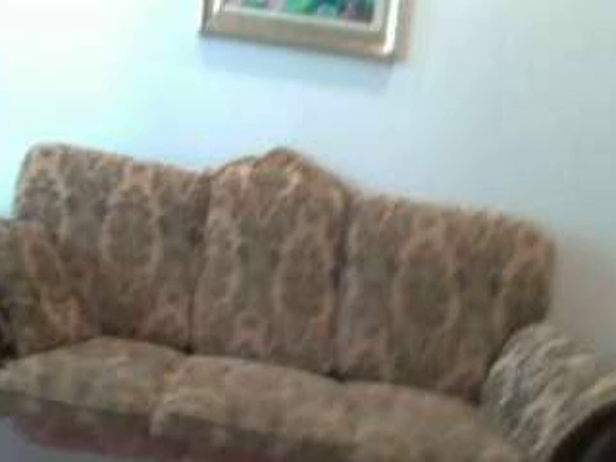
**I need to know which is nearer the camera, the spot at pixel (126, 272) or the spot at pixel (530, 97).**
The spot at pixel (126, 272)

**Camera-to-spot at pixel (580, 295) range? [meters]**
Approx. 2.7m

**quick q: the spot at pixel (324, 283) under 2m from the cam? (Y/N)**
N

**What's the range from the camera to the spot at pixel (268, 51)? [meters]**
Approx. 2.7m

